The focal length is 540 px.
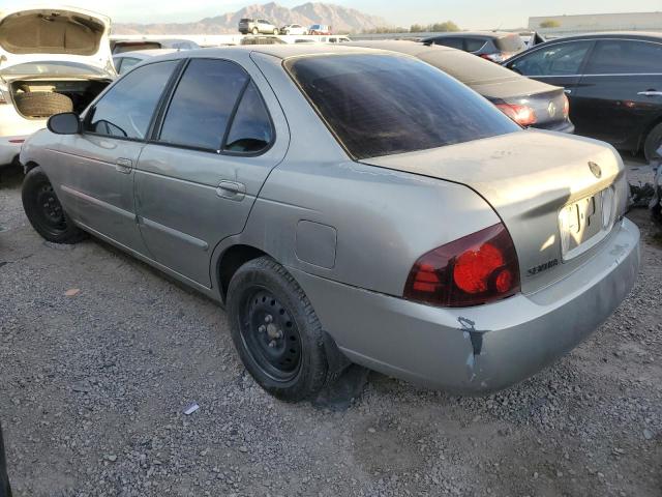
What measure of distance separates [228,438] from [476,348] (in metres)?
1.20

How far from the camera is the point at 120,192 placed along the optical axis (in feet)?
11.0

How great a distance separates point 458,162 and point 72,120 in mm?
2840

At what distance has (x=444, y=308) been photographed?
6.10 feet

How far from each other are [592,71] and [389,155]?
585cm

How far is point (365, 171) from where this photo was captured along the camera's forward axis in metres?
2.08

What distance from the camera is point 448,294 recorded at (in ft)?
6.07

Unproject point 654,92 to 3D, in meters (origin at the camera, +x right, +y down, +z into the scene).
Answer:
(3.76, -1.81, 6.31)

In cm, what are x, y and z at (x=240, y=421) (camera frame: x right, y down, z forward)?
(-41, 79, 248)

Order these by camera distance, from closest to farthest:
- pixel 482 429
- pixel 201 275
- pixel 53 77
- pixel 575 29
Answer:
pixel 482 429 → pixel 201 275 → pixel 53 77 → pixel 575 29

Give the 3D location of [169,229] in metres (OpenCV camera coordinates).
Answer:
(-0.90, -0.11, 3.01)

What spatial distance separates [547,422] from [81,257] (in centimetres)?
363

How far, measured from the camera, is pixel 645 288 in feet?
11.6

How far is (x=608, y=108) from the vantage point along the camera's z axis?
6.65 m

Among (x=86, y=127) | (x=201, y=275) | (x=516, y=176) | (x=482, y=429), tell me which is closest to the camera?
(x=516, y=176)

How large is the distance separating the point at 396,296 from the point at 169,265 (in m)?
1.76

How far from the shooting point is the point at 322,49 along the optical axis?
2941mm

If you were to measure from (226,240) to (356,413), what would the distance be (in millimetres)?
1017

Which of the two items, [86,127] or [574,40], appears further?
[574,40]

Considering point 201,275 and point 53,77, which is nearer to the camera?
point 201,275

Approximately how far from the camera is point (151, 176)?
3.04 metres

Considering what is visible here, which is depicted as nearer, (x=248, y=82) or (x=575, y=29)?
(x=248, y=82)

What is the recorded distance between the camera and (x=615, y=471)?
213 centimetres
